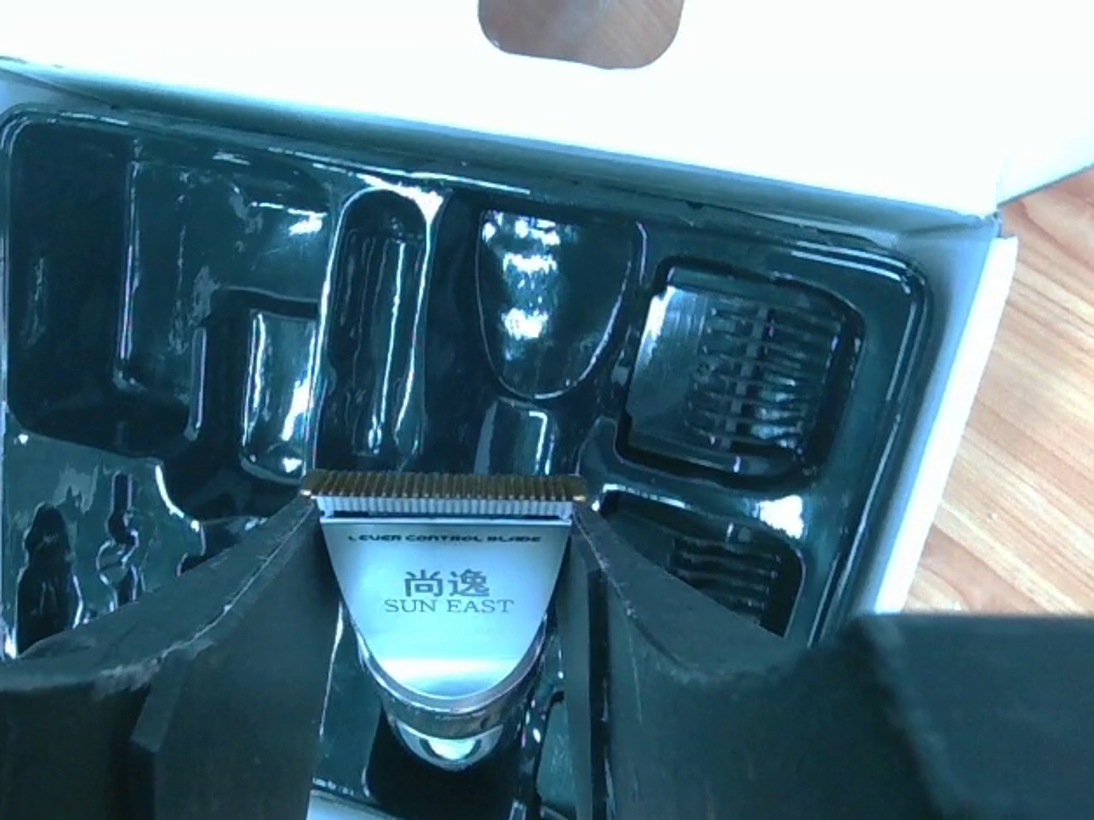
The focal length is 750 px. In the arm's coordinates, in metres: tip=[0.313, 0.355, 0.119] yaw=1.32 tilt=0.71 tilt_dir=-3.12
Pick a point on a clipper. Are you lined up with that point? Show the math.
Clipper: pixel (446, 542)
Where the gripper would land, going straight down: (505, 442)
Gap right in the picture ≈ 0.010 m, ignoring height (the point only appears left of the landing spot because of the viewpoint)
Gap up in the picture ≈ 0.006 m, ignoring height (the point only appears below the landing spot because of the viewpoint)
Picture right, in the arm's axes = (cos(yaw), sin(yaw)) = (cos(1.32), sin(1.32)) = (0.248, 0.969)
Picture up, in the arm's axes = (-sin(yaw), cos(yaw)) = (-0.969, 0.248)
Move = gap right × picture right + gap up × picture up = 0.010 × (0.248, 0.969) + 0.006 × (-0.969, 0.248) = (-0.003, 0.011) m
New position = tip + move = (0.313, 0.355) + (-0.003, 0.011) = (0.310, 0.366) m
Distance to move = √((-0.003)² + 0.011²) = 0.011 m
Lined up (within 0.02 m)? 0.011 < 0.02, so yes
